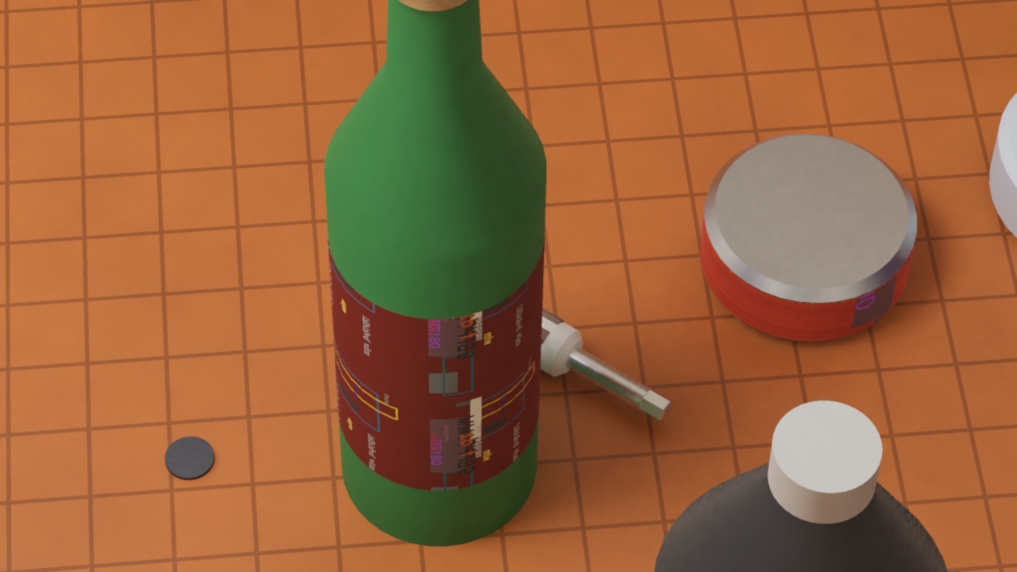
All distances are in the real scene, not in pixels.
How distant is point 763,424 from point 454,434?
0.504 feet

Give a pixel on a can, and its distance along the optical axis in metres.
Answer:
[807,237], 1.245 metres

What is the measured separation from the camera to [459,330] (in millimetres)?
1086

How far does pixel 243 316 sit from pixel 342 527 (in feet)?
0.354

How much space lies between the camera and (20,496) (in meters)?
1.212

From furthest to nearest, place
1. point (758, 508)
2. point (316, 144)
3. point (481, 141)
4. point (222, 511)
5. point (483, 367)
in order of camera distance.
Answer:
1. point (316, 144)
2. point (222, 511)
3. point (483, 367)
4. point (481, 141)
5. point (758, 508)

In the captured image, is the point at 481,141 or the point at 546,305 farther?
the point at 546,305

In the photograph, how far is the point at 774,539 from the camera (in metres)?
0.874

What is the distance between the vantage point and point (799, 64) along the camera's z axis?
1343 millimetres

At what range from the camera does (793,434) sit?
0.860 m

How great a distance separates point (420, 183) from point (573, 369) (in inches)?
8.56

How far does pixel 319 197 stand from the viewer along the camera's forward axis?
4.261 feet

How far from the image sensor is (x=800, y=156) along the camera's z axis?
1.269 meters

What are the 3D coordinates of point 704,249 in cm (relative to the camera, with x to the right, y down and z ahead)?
(7.9, -1.5, 126.3)

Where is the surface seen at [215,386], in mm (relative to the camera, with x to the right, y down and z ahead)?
(-116, 40, 1243)

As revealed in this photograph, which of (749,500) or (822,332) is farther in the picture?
(822,332)

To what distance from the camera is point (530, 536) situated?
120.4 centimetres

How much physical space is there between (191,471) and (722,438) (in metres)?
0.207
